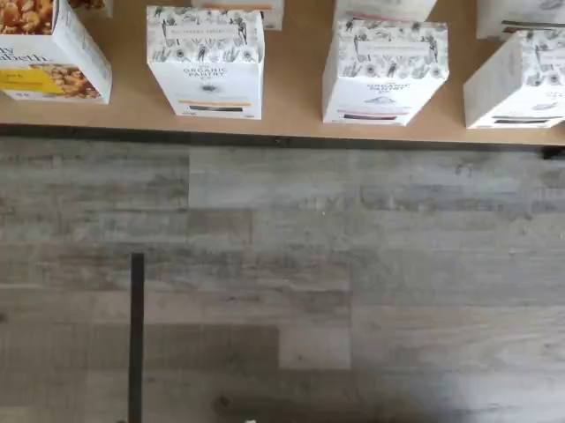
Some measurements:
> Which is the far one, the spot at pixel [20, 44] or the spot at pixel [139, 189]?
the spot at pixel [139, 189]
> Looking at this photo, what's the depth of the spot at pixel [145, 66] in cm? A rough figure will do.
75 centimeters
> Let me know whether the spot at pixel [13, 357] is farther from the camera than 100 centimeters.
no
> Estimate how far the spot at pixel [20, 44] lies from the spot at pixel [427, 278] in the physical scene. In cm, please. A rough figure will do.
61 centimeters
